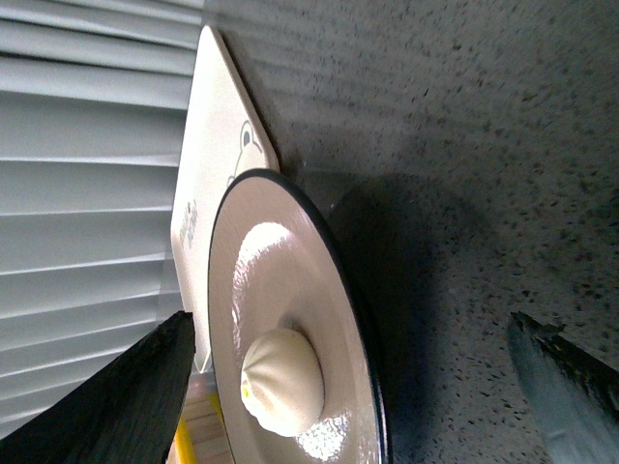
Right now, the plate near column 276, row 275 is 16.2cm from the gripper tips.
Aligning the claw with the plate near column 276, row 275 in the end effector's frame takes 3.1cm left and 8.3cm down.
